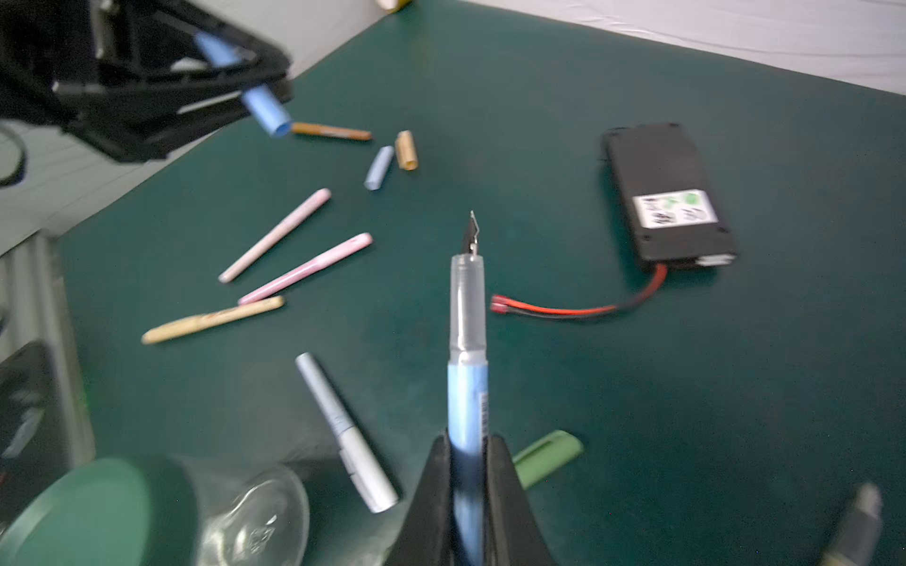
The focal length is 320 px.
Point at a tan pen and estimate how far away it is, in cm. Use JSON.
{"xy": [190, 325], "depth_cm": 30.6}
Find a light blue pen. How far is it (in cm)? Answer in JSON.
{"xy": [467, 370], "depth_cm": 8.7}
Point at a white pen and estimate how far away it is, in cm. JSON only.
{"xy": [363, 468], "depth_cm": 21.7}
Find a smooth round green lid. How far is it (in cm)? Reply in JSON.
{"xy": [118, 513], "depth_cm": 13.3}
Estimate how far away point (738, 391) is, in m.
0.210
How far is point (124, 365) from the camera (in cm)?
30.9
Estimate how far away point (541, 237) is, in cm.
29.7
